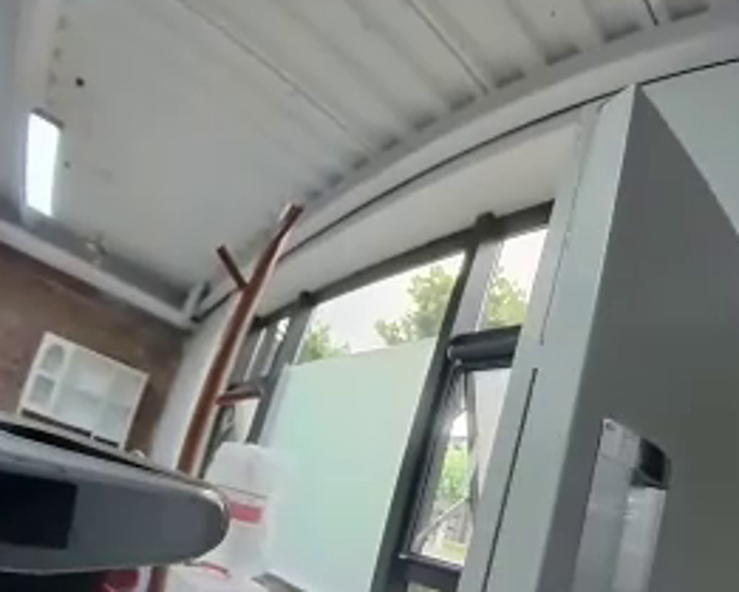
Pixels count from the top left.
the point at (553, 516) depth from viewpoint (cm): 9
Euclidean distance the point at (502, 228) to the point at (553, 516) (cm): 206
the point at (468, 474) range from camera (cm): 147
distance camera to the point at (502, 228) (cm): 204
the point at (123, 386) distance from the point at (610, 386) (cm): 486
